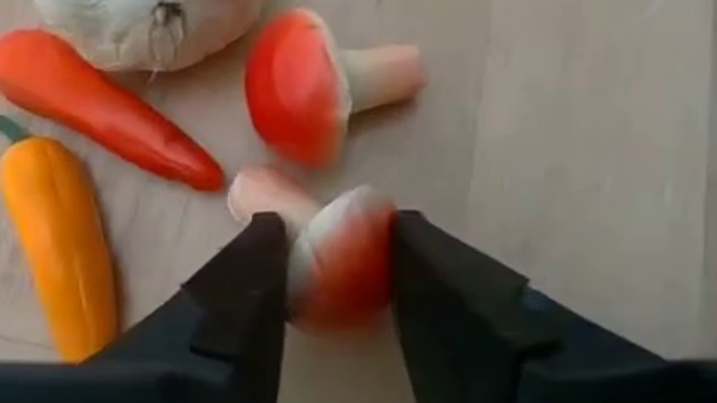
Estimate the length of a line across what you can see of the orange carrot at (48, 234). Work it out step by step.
Actual span: about 1.4 cm
Edge pixels: (20, 244), (98, 218)
Apparent span = sqrt((98 - 20)^2 + (244 - 218)^2) = 82 px
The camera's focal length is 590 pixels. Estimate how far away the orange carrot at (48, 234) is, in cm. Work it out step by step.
Depth = focal length * actual span / apparent span = 590 * 1.4 / 82 = 10.1 cm
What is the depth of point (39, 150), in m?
0.111
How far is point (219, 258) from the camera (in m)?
0.085
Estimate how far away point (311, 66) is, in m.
0.098
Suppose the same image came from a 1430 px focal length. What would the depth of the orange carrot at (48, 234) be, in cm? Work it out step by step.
Depth = focal length * actual span / apparent span = 1430 * 1.4 / 82 = 24.4 cm
